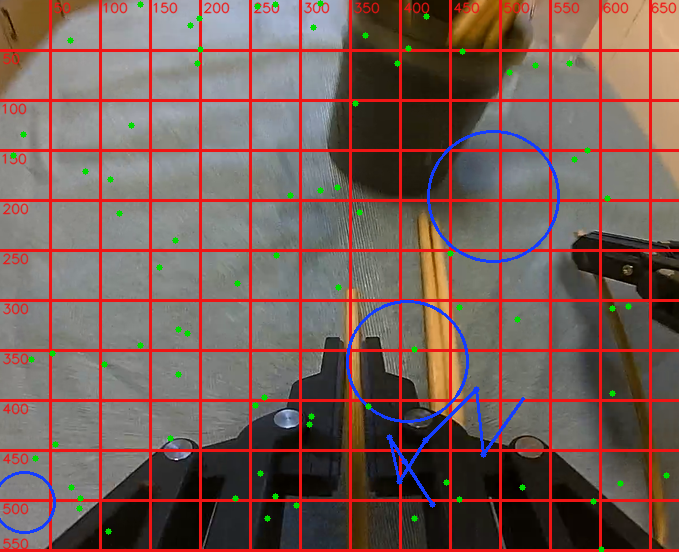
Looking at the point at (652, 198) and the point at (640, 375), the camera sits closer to the point at (640, 375).
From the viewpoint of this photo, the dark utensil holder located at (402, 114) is 15 cm away.
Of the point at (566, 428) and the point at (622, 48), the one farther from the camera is the point at (622, 48).
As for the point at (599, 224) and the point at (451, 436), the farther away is the point at (599, 224).
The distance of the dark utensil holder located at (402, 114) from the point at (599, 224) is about 17 cm.
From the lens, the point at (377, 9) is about 11 cm away.
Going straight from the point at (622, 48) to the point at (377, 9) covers 55 cm.
